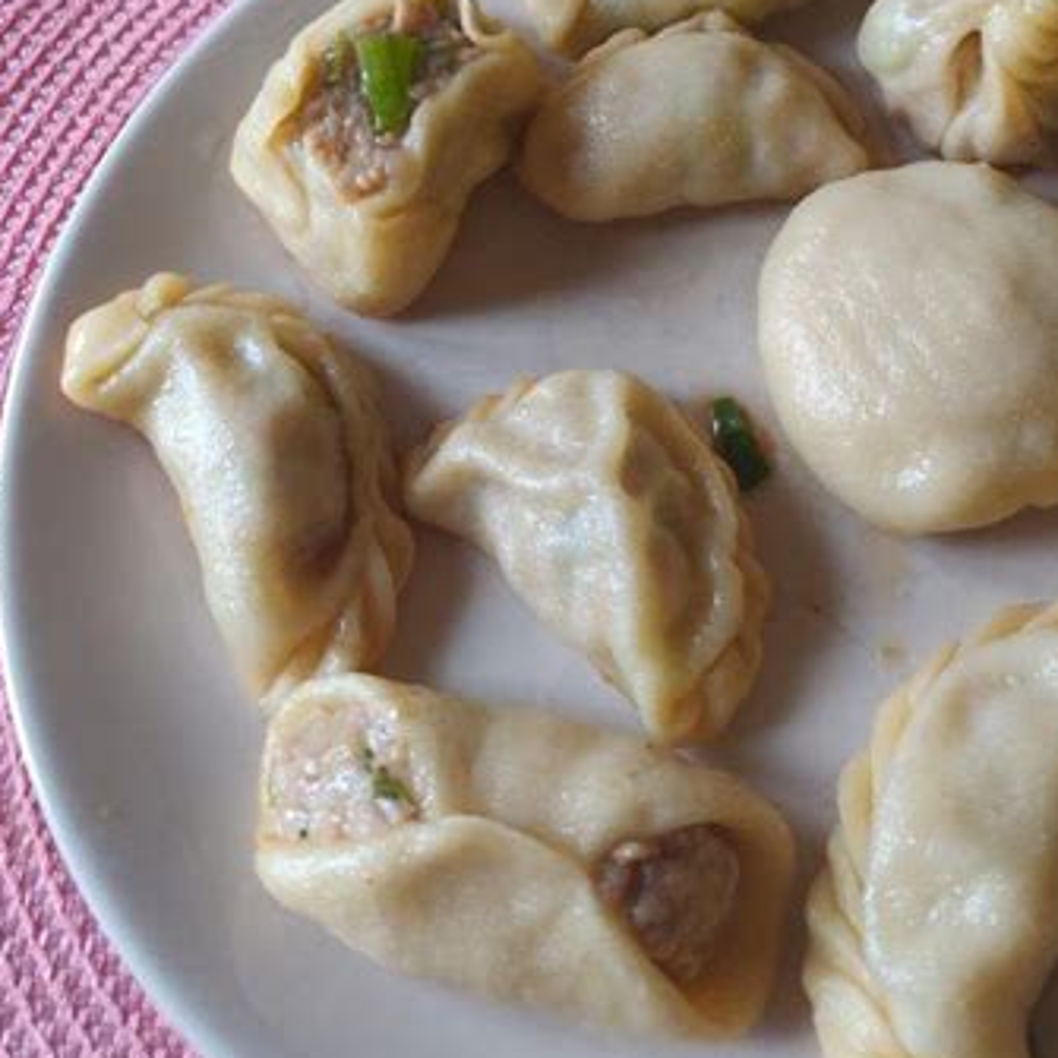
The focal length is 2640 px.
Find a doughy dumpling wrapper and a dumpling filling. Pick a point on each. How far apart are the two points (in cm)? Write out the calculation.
Doughy dumpling wrapper: pixel (522, 854), depth ~ 48.9 cm
Dumpling filling: pixel (380, 90), depth ~ 55.0 cm
Difference in the image plane ~ 14.7 cm
Depth difference = 55.0 - 48.9 = 6.1 cm
Straight-line distance = sqrt(difference in the image plane**2 + depth difference**2) = sqrt(14.7**2 + 6.1**2) = 15.9 cm
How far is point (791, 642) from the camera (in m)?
0.521
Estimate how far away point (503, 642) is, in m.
0.523
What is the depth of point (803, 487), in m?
0.537
